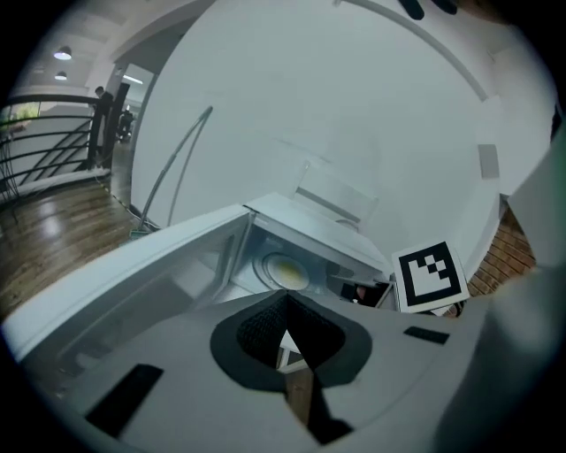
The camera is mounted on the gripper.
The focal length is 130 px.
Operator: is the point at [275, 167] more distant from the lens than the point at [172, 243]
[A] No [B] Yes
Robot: [B]
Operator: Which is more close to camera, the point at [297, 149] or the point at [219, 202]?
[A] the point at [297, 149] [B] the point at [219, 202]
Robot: [A]
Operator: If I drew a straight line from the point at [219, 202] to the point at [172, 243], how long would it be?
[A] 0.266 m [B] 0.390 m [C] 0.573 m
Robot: [C]
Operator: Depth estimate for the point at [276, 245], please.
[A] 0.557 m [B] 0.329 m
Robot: [A]
